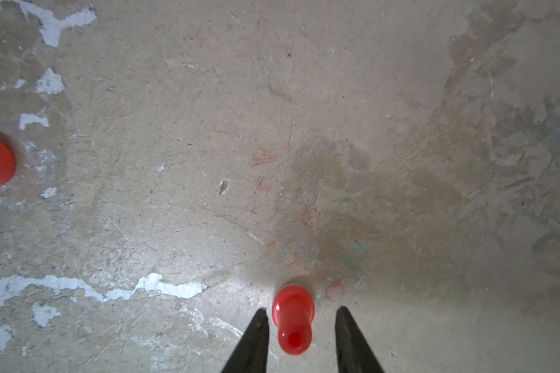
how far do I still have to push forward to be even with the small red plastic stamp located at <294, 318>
0.013 m

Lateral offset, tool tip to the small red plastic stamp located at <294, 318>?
left 0.004 m

